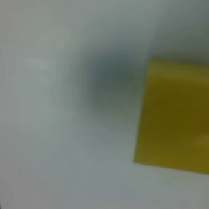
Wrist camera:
From the wrist camera, does the yellow cube seen at (187, 118) show up left or right of the gripper?
Compared with the jaws, the yellow cube seen at (187, 118) is off to the right.

how far ahead along the gripper direction is the yellow cube seen at (187, 118)
Report lengths in centimetres. No need to be exact.
Along where the gripper points, the separation between its tips and the yellow cube seen at (187, 118) is 3 centimetres.

